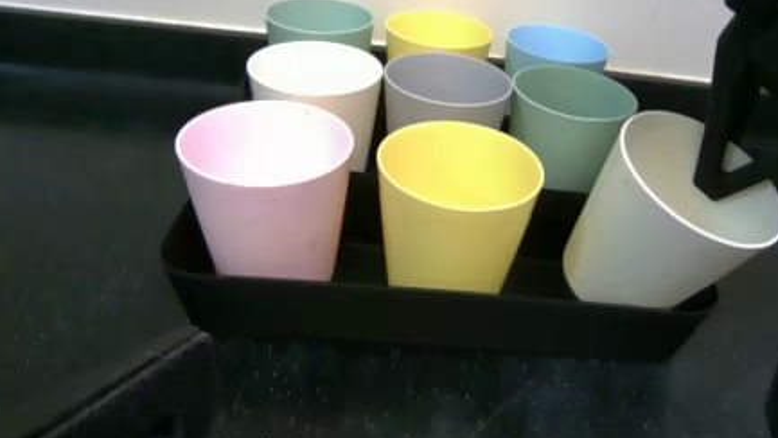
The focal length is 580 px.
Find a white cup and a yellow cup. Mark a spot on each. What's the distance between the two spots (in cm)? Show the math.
White cup: pixel (660, 239), depth: about 24.9 cm
Yellow cup: pixel (460, 183), depth: about 31.4 cm
Offset across the image: about 8.9 cm
Depth offset = 31.4 - 24.9 = 6.5 cm
Straight-line distance = sqrt(offset across the image^2 + depth offset^2) = sqrt(8.9^2 + 6.5^2) = 11.0 cm
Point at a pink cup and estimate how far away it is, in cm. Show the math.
Pixel: (265, 149)
Edges: (257, 274), (267, 101)
Size in the image = sqrt((267 - 257)^2 + (274 - 101)^2) = 173 px
True size: about 8.5 cm
Distance from the camera = focal length * true size / size in the image = 580 * 8.5 / 173 = 28.5 cm
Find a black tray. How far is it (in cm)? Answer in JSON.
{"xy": [529, 320], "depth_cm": 27.4}
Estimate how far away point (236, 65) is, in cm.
50.7
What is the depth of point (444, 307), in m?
0.269
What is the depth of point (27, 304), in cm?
28.0
